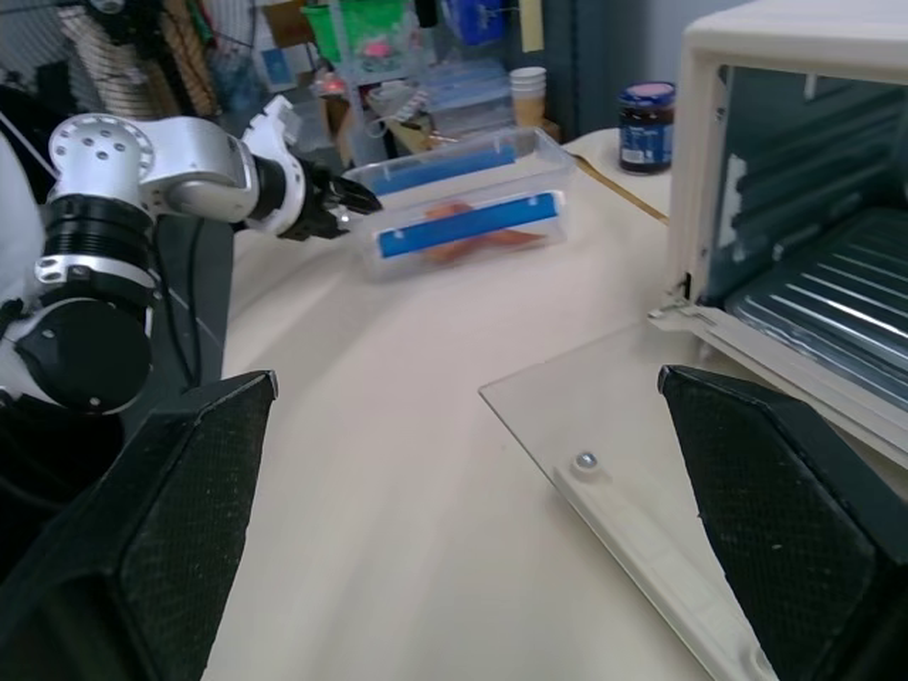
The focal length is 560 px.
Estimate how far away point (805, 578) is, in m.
0.064
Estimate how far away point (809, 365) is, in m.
0.280
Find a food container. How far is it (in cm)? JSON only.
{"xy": [480, 197], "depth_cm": 46.4}
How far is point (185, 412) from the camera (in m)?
0.074
